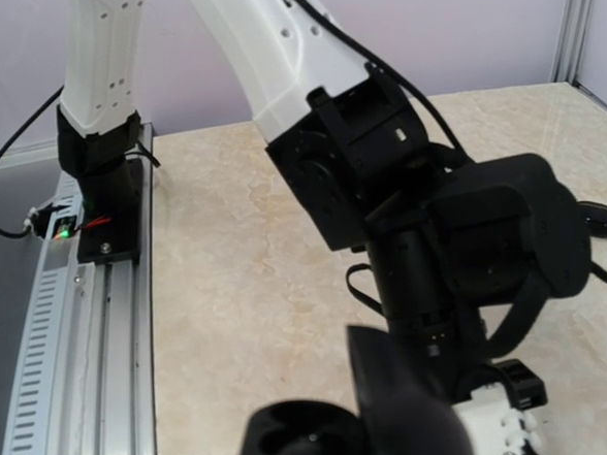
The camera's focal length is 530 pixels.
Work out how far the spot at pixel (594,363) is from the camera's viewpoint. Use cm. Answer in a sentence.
Seen from the camera, the spot at pixel (594,363) lies at a depth of 41.5 centimetres.
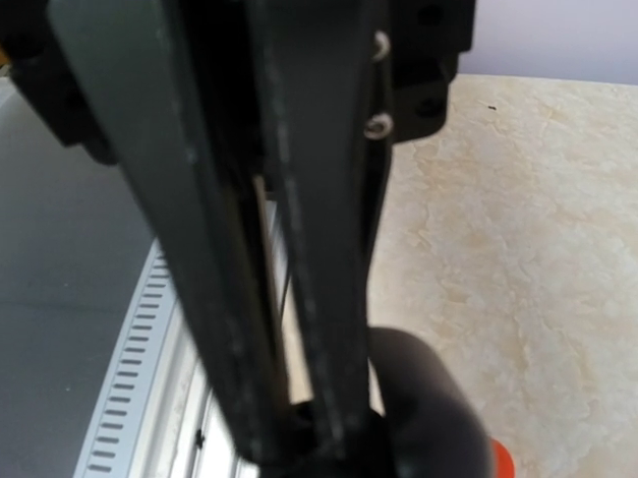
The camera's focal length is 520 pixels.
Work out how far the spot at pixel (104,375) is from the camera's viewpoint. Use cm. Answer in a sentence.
Seen from the camera, the spot at pixel (104,375) lies at a depth of 37.6 centimetres.
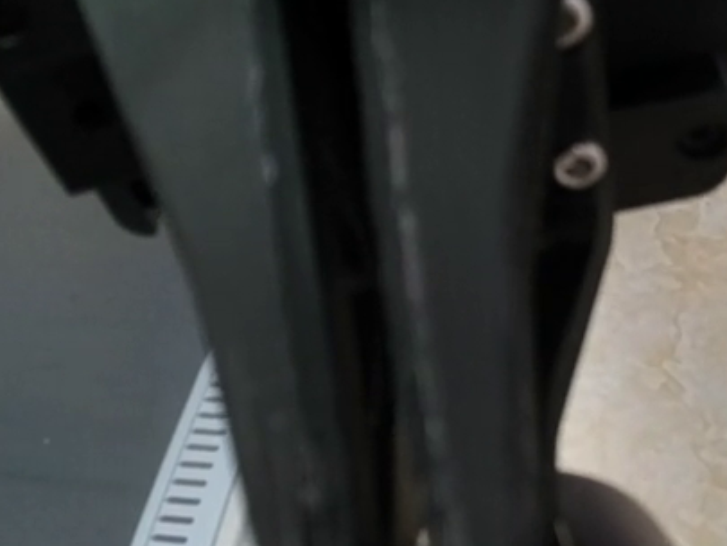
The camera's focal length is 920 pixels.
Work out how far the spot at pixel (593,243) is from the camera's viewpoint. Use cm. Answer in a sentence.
Seen from the camera, the spot at pixel (593,243) lies at a depth of 10.9 centimetres.
